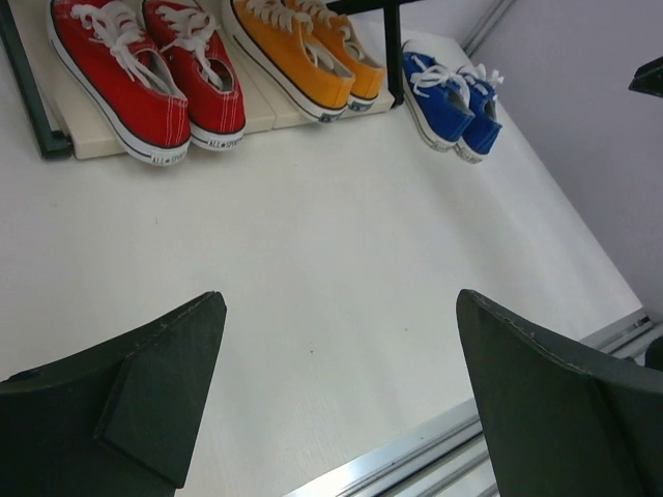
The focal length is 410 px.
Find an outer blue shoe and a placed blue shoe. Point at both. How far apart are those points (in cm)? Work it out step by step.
Outer blue shoe: at (436, 92), depth: about 66.7 cm
Placed blue shoe: at (472, 147), depth: about 68.0 cm
Gap in the image plane: about 10.9 cm
Depth gap = 68.0 - 66.7 = 1.3 cm
Straight-line distance = sqrt(gap in the image plane^2 + depth gap^2) = sqrt(10.9^2 + 1.3^2) = 11.0 cm
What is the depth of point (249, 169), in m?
0.482
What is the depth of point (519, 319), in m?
0.110
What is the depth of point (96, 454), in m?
0.073
